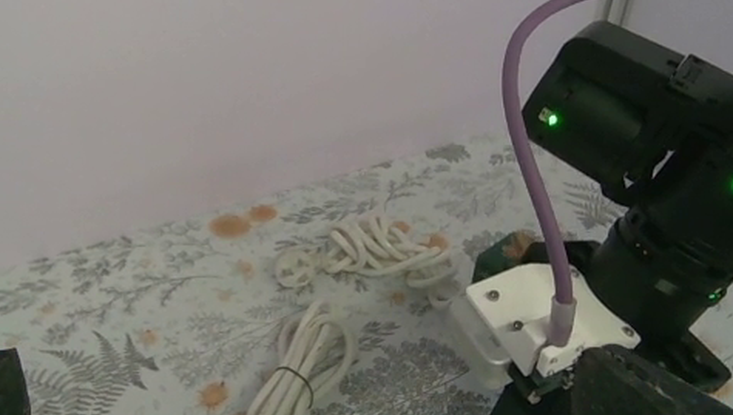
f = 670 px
depth of the surface at <159, 389> = 49.9 centimeters
camera-to-surface at <530, 221> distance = 73.1 centimeters
which farther the surface at <156, 344> or the surface at <497, 364> = the surface at <156, 344>
camera-to-surface at <102, 179> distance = 59.4 centimeters
nearest to cam (the surface at <19, 304>|the surface at <650, 3>) = the surface at <19, 304>
the surface at <19, 304> / the surface at <102, 179> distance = 13.0 centimeters
3D distance between the surface at <650, 3> and the surface at <497, 364> = 67.1 centimeters
